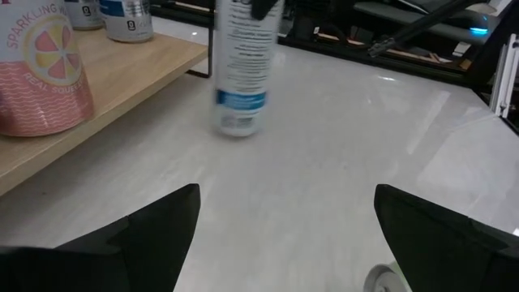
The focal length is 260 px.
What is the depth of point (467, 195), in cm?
27.2
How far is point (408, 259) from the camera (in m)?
0.085
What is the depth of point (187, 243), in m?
0.093
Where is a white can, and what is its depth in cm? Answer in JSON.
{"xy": [247, 35], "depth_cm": 21.9}
